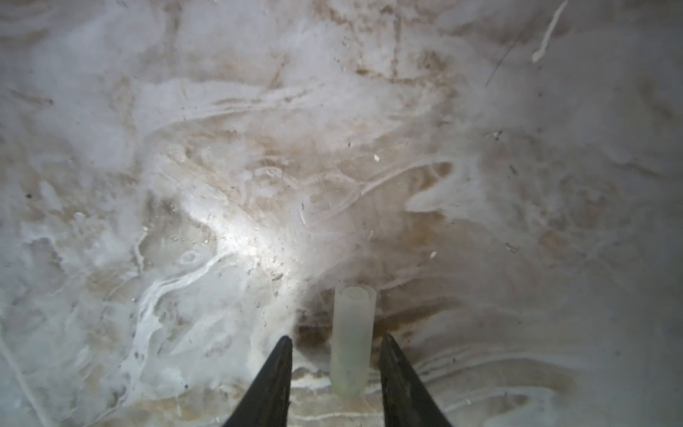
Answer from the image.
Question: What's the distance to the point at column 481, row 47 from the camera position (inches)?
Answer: 3.1

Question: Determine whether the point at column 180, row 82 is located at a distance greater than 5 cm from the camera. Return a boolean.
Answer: True

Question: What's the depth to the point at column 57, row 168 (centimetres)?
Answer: 9.9

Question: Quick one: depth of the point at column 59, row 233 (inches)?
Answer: 4.1

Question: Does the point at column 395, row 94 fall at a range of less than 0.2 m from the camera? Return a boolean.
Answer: True

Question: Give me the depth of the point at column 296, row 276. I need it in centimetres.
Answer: 9.7

